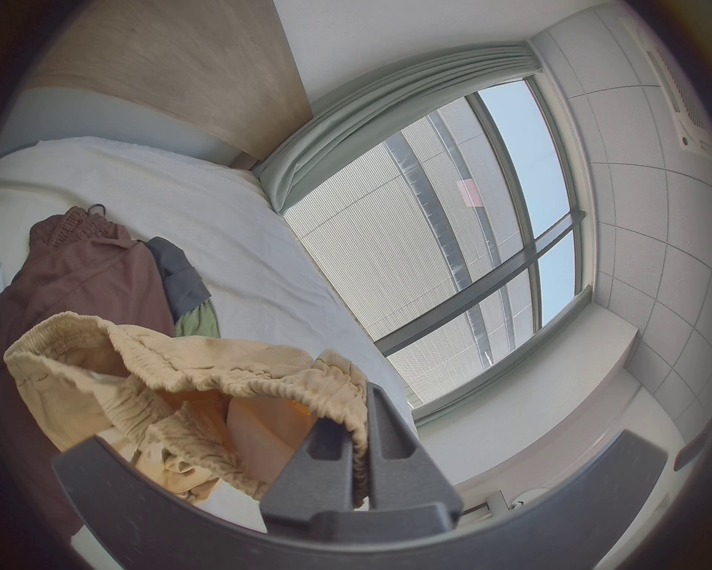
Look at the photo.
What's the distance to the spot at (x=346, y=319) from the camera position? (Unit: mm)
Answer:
Around 1187 mm.
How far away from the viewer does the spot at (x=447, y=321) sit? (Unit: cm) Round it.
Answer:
Around 143 cm.
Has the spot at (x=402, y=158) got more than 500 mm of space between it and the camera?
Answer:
Yes.
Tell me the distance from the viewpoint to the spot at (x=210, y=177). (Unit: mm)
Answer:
Around 519 mm.
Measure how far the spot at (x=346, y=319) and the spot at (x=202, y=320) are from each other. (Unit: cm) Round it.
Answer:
Around 95 cm.
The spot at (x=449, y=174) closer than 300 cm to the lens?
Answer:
Yes.
